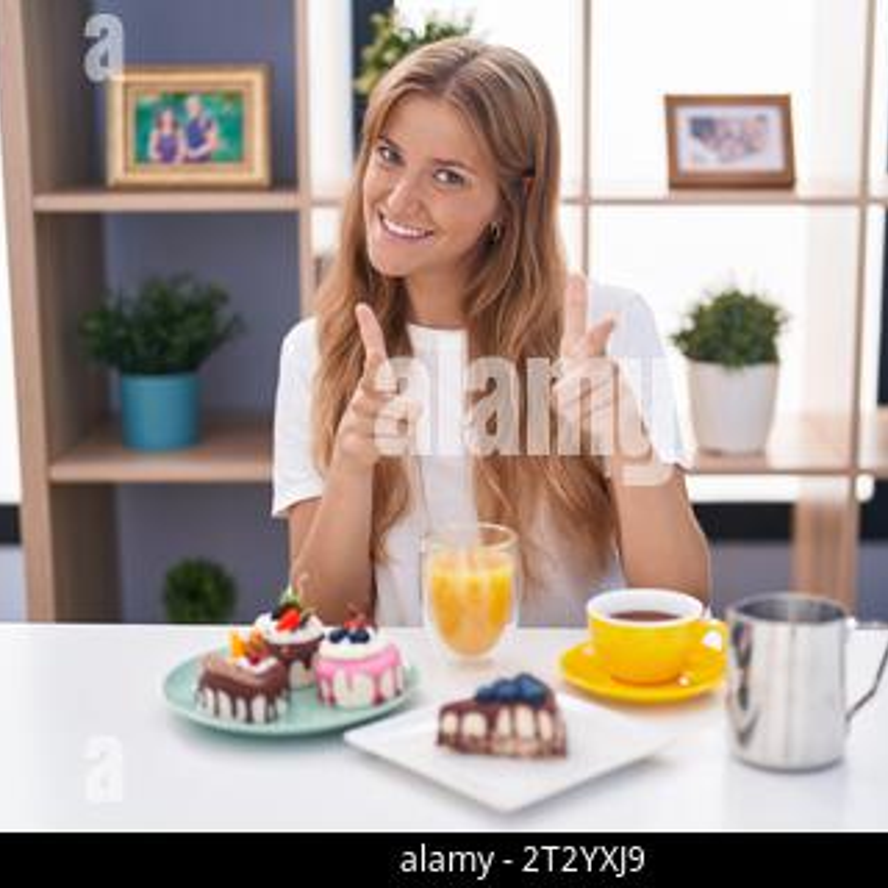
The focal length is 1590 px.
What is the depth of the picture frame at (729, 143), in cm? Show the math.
Endpoints: (666, 142), (794, 142)
True span ≈ 23.0 cm
Span in the image = 794 - 666 = 128 px
Distance = focal length * true span / span in the image = 1590 * 23.0 / 128 = 285.7 cm
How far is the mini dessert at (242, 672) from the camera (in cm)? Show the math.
Endpoints: (198, 677), (289, 677)
True span ≈ 8.0 cm
Span in the image = 289 - 198 = 91 px
Distance = focal length * true span / span in the image = 1590 * 8.0 / 91 = 139.8 cm
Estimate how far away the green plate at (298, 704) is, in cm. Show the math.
Endpoints: (161, 688), (415, 698)
True span ≈ 22.6 cm
Span in the image = sqrt((415 - 161)^2 + (698 - 688)^2) = 254 px
Distance = focal length * true span / span in the image = 1590 * 22.6 / 254 = 141.5 cm
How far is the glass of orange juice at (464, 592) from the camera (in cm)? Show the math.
Endpoints: (472, 524), (472, 662)
True span ≈ 13.4 cm
Span in the image = 662 - 524 = 138 px
Distance = focal length * true span / span in the image = 1590 * 13.4 / 138 = 154.4 cm
